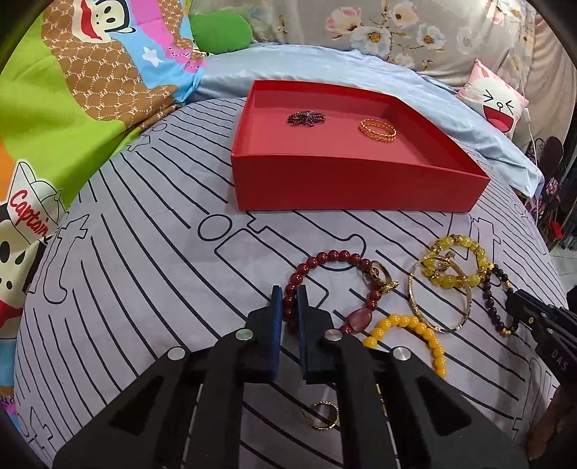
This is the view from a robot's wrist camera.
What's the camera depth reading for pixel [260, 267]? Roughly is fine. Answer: The distance between the lens and pixel [260, 267] is 14 centimeters.
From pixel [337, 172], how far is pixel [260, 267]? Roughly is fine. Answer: A string stretched from pixel [337, 172] to pixel [260, 267] would measure 8 centimeters.
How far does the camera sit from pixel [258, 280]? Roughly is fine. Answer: The range from the camera to pixel [258, 280] is 13 centimeters.
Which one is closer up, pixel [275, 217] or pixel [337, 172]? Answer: Of pixel [275, 217] and pixel [337, 172], the lower depth value goes to pixel [337, 172].
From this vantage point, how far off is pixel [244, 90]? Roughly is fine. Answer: The photo places pixel [244, 90] at a depth of 38 centimeters.
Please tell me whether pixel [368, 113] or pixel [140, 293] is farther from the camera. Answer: Comparing pixel [140, 293] and pixel [368, 113], the more distant object is pixel [368, 113].
